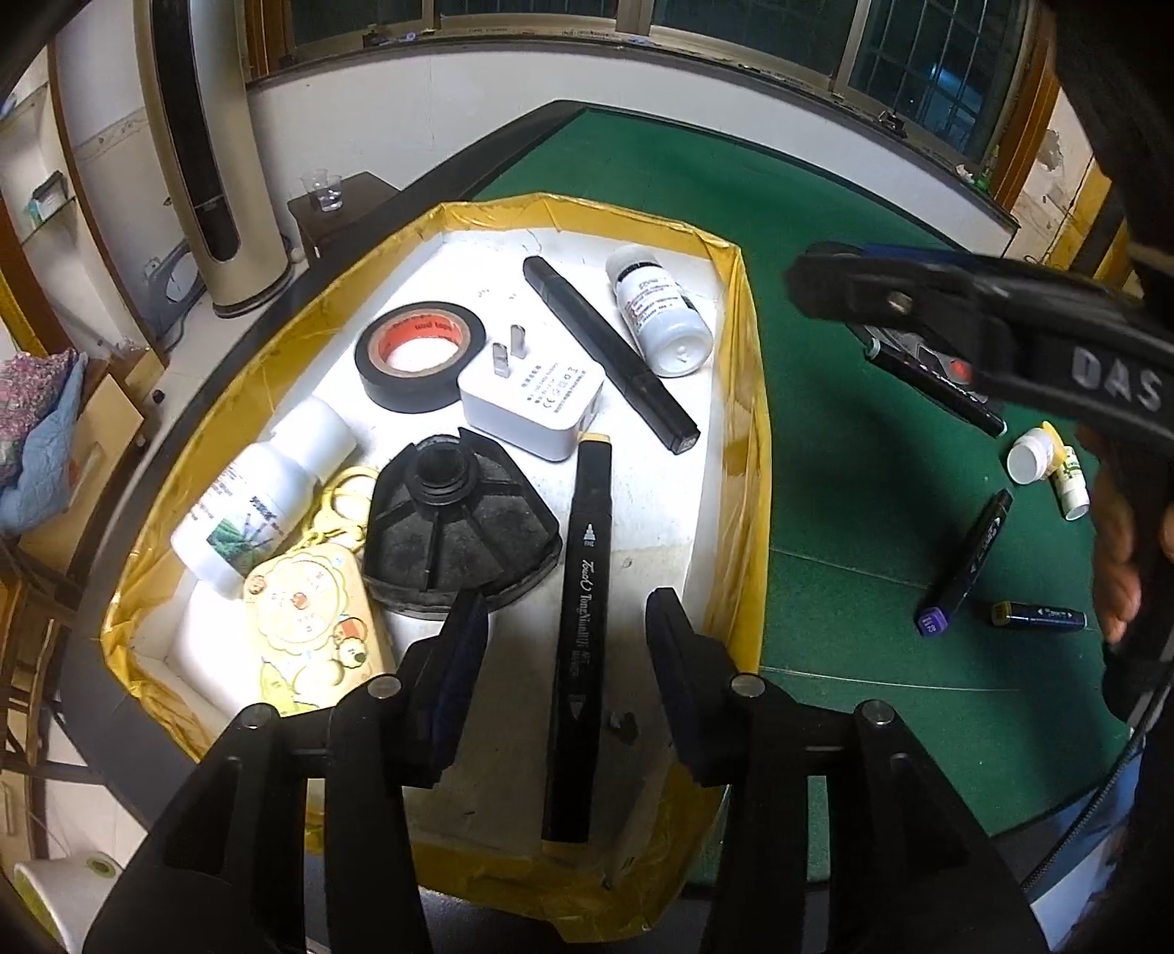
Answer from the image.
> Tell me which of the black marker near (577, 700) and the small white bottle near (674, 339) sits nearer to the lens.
the black marker
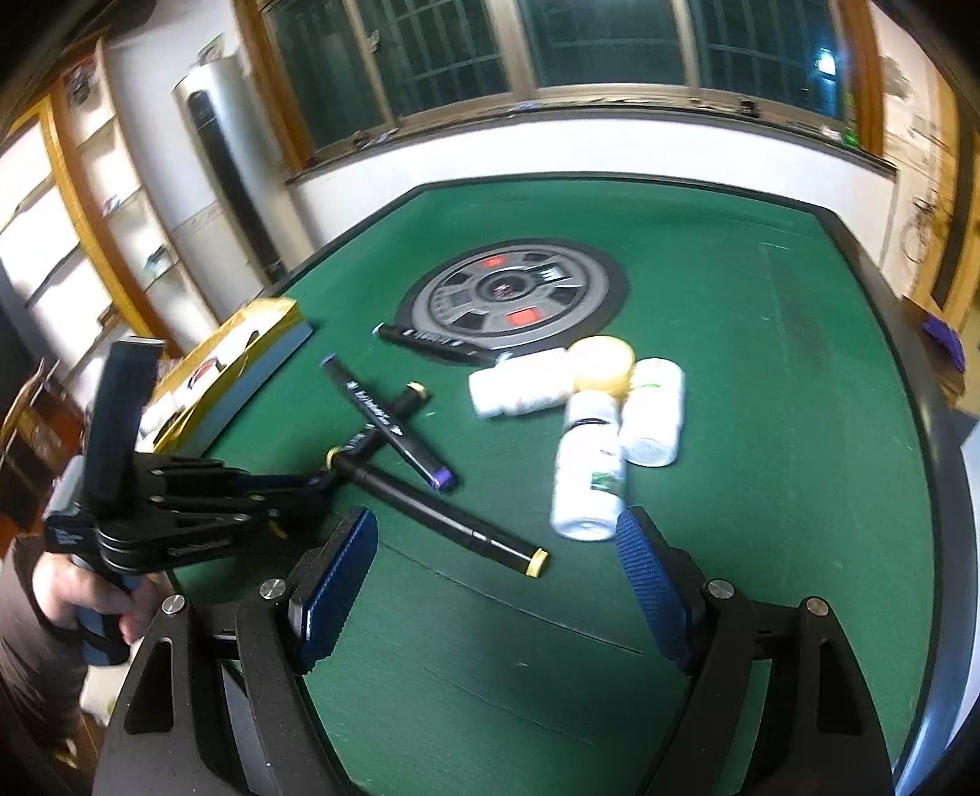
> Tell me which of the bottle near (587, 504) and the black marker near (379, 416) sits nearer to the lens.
the bottle
